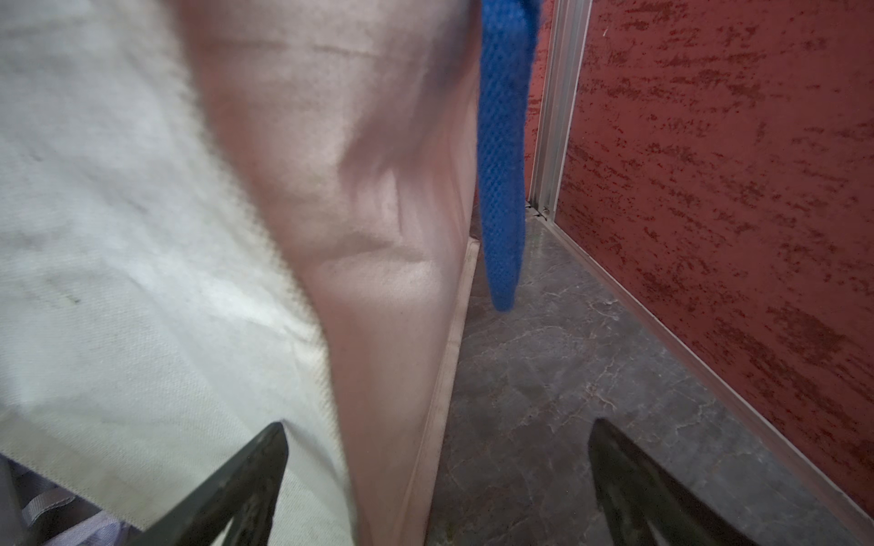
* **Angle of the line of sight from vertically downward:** 54 degrees
